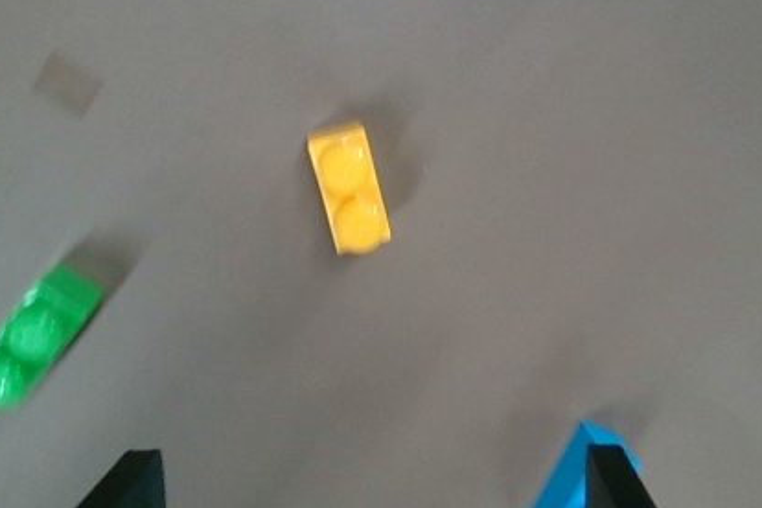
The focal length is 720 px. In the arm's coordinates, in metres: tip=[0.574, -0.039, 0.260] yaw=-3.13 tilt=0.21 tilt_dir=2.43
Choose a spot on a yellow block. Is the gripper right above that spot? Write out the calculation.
Yellow block: at (341, 161)
Where the gripper would land: (337, 219)
Gap right in the picture ≈ 0.003 m
Gap up in the picture ≈ 0.032 m
Picture right, in the arm's axes = (cos(yaw), sin(yaw)) = (cos(-3.13), sin(-3.13)) = (-1.000, -0.012)
Picture up, in the arm's axes = (-sin(yaw), cos(yaw)) = (0.012, -1.000)
Move = gap right × picture right + gap up × picture up = 0.003 × (-1.000, -0.012) + 0.032 × (0.012, -1.000) = (-0.003, -0.032) m
Target = tip + move = (0.574, -0.039) + (-0.003, -0.032) = (0.571, -0.071) m
Distance to move = √((-0.003)² + (-0.032)²) = 0.032 m
Lined up (within 0.02 m)? 0.032 ≥ 0.02, so no
